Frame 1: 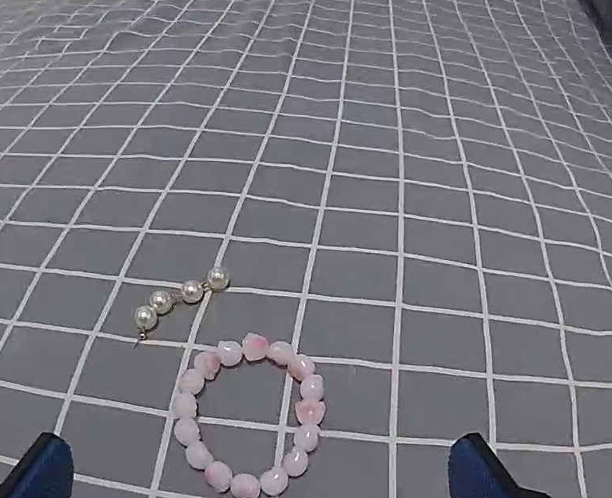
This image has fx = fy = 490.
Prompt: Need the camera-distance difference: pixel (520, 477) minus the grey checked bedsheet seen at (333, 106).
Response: -206 mm.

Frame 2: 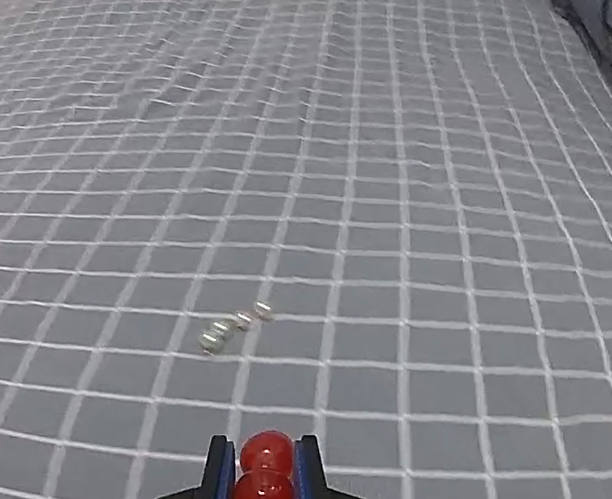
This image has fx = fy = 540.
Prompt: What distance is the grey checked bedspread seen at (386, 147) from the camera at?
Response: 553 mm.

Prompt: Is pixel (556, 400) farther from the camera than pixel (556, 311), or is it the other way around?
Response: Pixel (556, 311).

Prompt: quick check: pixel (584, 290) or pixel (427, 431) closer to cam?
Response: Pixel (427, 431).

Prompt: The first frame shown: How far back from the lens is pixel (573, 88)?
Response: 499 mm.

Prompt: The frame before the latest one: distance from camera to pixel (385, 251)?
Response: 285 mm.

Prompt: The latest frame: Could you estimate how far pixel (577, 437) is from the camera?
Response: 289 mm.

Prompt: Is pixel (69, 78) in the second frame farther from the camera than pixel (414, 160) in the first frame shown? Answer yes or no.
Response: Yes.

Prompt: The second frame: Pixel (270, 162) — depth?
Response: 522 mm.

